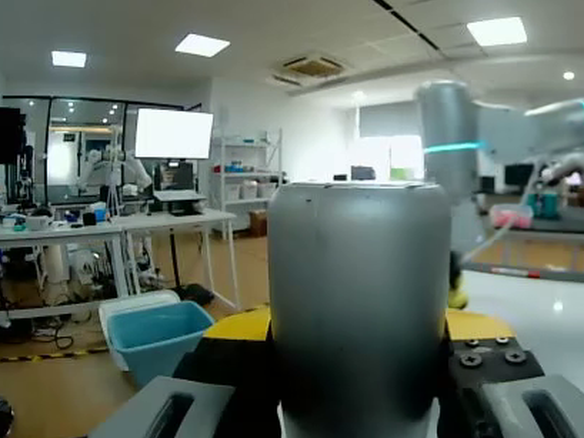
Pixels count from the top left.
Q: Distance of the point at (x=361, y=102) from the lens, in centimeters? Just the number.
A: 559.2
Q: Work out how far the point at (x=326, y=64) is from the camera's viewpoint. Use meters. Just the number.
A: 3.972
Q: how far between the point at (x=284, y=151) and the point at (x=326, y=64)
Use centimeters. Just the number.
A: 199.6
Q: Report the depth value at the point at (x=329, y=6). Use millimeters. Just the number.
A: 2370
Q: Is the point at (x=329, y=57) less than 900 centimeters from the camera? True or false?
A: True.
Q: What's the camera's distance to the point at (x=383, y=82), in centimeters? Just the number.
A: 432.7
